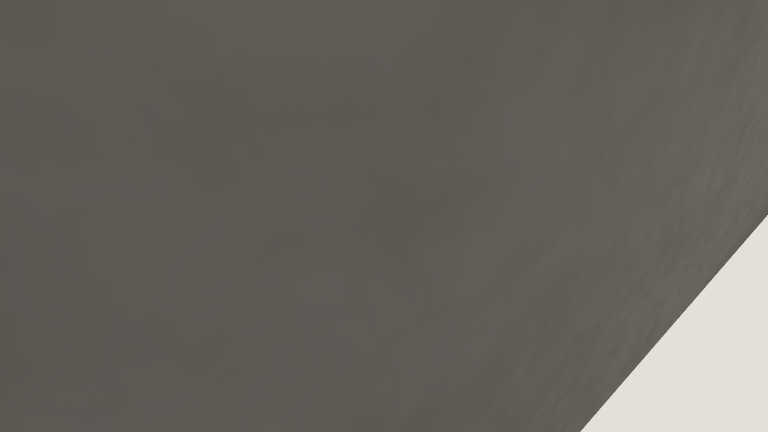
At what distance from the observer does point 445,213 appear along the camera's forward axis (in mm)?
488

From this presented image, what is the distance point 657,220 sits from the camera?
108.2 cm

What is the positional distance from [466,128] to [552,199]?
0.291 meters

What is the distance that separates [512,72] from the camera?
457mm

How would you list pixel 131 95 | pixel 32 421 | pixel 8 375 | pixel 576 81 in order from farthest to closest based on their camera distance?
pixel 576 81
pixel 32 421
pixel 8 375
pixel 131 95

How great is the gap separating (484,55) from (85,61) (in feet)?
1.193

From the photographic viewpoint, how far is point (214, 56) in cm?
26.4

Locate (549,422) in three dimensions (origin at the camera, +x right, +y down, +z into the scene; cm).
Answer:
(56.7, 70.8, 126.6)

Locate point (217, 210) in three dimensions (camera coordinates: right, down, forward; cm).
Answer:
(-13.9, -0.5, 30.8)

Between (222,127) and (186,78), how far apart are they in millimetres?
41

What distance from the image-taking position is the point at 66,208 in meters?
0.248

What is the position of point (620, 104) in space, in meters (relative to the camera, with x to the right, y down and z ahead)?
(0.422, -0.199, 0.659)

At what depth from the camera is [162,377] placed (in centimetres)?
33.8

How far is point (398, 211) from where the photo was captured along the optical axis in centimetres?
43.4

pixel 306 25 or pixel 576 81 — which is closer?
pixel 306 25

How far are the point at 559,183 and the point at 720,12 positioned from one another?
54.6 centimetres

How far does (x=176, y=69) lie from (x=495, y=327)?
2.181ft

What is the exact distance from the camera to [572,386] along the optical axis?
4.131 ft

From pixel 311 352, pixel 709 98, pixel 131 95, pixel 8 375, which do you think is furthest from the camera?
pixel 709 98

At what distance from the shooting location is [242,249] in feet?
1.100

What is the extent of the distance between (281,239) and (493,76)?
30.8 centimetres

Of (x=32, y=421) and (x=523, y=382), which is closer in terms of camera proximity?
(x=32, y=421)

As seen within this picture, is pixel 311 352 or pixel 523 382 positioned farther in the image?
pixel 523 382
